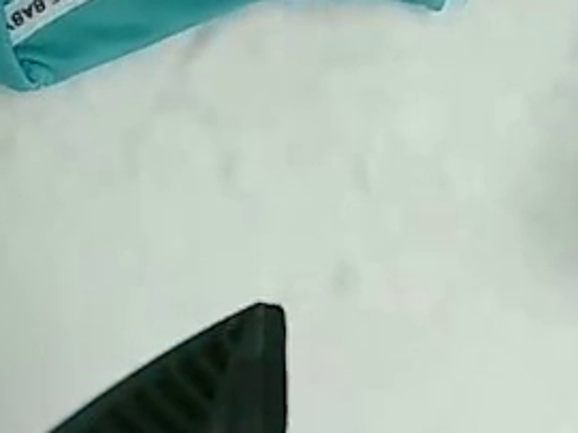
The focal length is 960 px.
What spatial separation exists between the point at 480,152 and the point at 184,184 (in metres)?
0.080

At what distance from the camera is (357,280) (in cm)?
25.8

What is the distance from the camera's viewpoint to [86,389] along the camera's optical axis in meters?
0.260

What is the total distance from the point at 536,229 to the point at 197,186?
0.092m

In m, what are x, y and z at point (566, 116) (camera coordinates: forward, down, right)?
(0.255, -0.027, 0.075)

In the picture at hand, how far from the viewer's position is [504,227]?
0.842 ft

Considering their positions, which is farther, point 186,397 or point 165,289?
point 165,289

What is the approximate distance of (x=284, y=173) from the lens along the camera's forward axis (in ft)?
0.840

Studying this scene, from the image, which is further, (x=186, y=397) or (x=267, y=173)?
(x=267, y=173)

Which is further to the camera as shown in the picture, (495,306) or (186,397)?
(495,306)

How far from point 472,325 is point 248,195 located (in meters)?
0.070

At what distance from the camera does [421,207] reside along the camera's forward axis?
25.7 cm

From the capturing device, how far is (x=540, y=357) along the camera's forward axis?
259 mm

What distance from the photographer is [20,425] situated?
26.1 cm

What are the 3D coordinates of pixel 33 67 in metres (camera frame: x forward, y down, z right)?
(0.248, -0.038, -0.065)

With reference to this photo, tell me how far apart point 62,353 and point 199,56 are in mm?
86

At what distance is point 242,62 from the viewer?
0.254 meters

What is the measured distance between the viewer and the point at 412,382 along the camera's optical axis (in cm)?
26.0

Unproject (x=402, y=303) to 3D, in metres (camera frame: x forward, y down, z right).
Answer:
(0.258, 0.024, 0.031)

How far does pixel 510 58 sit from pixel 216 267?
9.7cm

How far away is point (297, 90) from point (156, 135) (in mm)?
39
